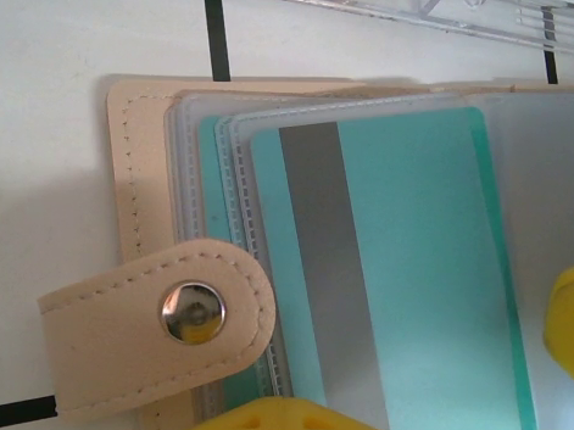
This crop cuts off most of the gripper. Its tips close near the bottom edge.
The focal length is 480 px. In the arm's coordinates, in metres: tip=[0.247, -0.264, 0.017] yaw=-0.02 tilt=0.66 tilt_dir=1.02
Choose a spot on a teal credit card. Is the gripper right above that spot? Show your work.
Teal credit card: at (412, 292)
Going straight down, the gripper lands at: (265, 410)
Gap right in the image: about 0.029 m
Gap up in the image: about 0.025 m
Image right, in the arm's axes = (cos(yaw), sin(yaw)) = (cos(-0.02), sin(-0.02)) = (1.000, -0.020)
Image up, in the arm's axes = (-sin(yaw), cos(yaw)) = (0.020, 1.000)
Move = gap right * image right + gap up * image up = 0.029 * (1.000, -0.020) + 0.025 * (0.020, 1.000) = (0.030, 0.024) m
Target = tip + move = (0.247, -0.264) + (0.030, 0.024) = (0.277, -0.240) m
Distance to move = sqrt(0.030^2 + 0.024^2) = 0.038 m
Lined up (within 0.02 m)? 0.038 >= 0.02, so no
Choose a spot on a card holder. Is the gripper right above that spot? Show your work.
Card holder: at (144, 134)
Going straight down, the gripper lands at: (265, 410)
Gap right in the image: about -0.027 m
Gap up in the image: about 0.056 m
Image right, in the arm's axes = (cos(yaw), sin(yaw)) = (cos(-0.02), sin(-0.02)) = (1.000, -0.020)
Image up, in the arm's axes = (-sin(yaw), cos(yaw)) = (0.020, 1.000)
Move = gap right * image right + gap up * image up = -0.027 * (1.000, -0.020) + 0.056 * (0.020, 1.000) = (-0.026, 0.057) m
Target = tip + move = (0.247, -0.264) + (-0.026, 0.057) = (0.221, -0.207) m
Distance to move = sqrt((-0.026)^2 + 0.057^2) = 0.063 m
Lined up (within 0.02 m)? 0.063 >= 0.02, so no
